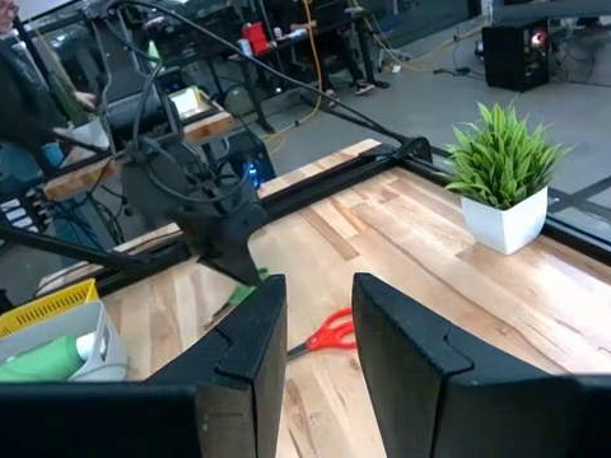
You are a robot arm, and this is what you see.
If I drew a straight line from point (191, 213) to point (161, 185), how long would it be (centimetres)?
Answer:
around 5.2 cm
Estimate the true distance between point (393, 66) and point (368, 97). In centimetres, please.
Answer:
around 94.8 cm
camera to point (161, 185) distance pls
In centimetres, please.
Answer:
around 40.8 cm
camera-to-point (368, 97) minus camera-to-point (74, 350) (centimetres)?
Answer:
around 452.8 cm
